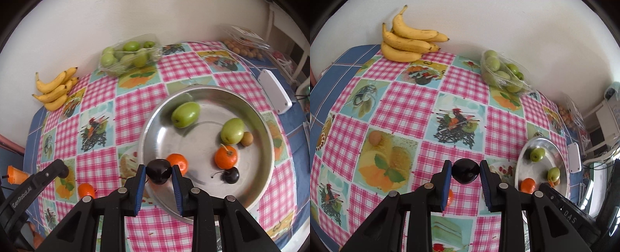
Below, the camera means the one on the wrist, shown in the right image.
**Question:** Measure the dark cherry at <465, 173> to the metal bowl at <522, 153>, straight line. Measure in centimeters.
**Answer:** approx. 16.5 centimeters

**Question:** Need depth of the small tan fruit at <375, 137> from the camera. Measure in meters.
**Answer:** approx. 0.168 meters

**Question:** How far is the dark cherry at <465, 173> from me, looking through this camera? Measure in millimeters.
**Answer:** approx. 113 millimeters

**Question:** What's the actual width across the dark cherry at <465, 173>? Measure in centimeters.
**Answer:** approx. 2.8 centimeters

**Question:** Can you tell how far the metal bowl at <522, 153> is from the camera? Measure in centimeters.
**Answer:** approx. 22.5 centimeters

